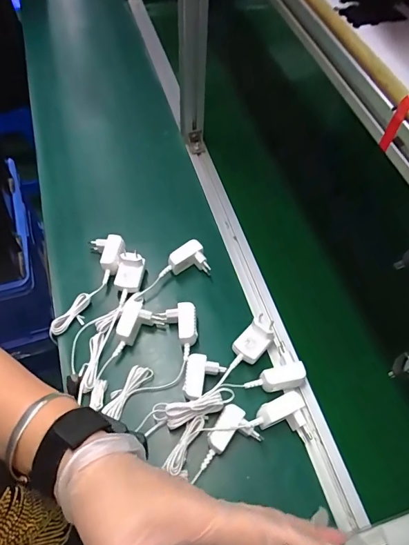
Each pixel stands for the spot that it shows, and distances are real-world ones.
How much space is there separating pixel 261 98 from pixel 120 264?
2.352 ft

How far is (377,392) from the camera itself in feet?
2.935

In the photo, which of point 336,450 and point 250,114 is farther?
point 250,114

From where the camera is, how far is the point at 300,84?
1056 millimetres

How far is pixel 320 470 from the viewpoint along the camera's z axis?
0.510 meters

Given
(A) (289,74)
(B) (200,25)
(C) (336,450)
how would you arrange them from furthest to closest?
1. (A) (289,74)
2. (B) (200,25)
3. (C) (336,450)

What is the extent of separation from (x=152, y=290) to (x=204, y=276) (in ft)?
0.297

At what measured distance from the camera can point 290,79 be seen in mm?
1044

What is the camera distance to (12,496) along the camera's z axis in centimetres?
23.0

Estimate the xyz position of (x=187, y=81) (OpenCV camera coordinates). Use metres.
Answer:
(-0.034, -0.382, 0.765)

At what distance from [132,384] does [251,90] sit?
0.887 m

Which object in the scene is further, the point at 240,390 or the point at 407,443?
the point at 407,443

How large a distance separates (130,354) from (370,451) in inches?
24.44

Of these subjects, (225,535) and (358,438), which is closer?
(225,535)

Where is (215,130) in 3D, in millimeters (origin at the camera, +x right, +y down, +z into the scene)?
(33, -413, 1110)

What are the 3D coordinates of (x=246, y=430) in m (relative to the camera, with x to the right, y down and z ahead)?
(0.053, 0.201, 0.488)

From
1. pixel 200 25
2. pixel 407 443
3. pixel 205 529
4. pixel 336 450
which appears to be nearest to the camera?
pixel 205 529

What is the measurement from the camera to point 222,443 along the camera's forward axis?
0.475 metres

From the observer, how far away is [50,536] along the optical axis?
259 mm

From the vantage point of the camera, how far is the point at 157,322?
23.21 inches

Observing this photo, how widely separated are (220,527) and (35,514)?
0.404ft

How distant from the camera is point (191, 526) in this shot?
212mm

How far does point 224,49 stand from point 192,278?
794 millimetres
